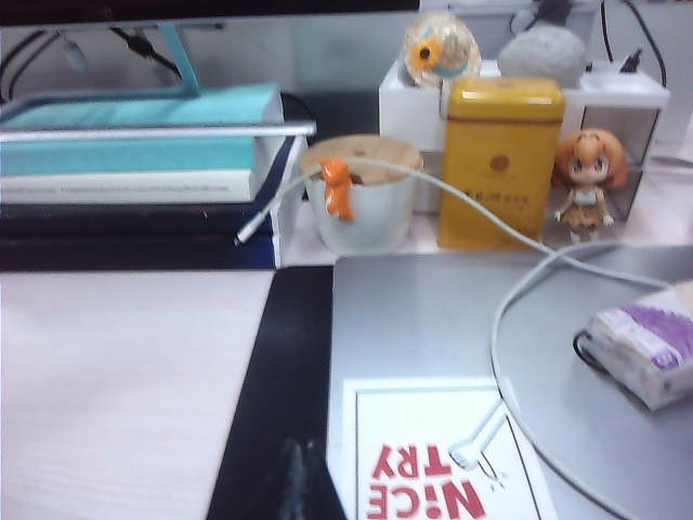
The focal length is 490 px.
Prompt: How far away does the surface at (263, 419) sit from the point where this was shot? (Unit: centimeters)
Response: 28.1 centimeters

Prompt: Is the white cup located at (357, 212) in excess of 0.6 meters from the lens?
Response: No

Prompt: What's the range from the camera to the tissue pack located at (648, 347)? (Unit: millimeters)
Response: 247 millimeters

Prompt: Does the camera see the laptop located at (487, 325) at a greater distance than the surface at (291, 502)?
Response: Yes

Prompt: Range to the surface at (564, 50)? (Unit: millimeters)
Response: 425 millimeters

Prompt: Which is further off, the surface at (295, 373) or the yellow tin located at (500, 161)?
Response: The yellow tin located at (500, 161)

